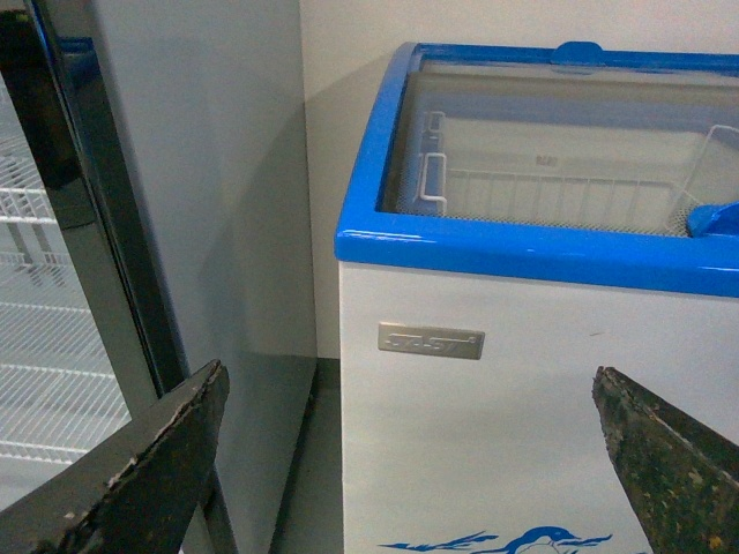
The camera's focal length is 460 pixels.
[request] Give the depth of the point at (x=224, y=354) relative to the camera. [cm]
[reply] 52.3
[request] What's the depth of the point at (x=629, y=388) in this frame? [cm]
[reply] 8.9
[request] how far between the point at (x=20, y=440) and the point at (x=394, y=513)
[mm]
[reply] 580
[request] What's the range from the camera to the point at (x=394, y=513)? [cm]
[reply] 43.3
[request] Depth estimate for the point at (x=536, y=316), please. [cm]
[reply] 30.0
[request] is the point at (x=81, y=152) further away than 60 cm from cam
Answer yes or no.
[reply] no
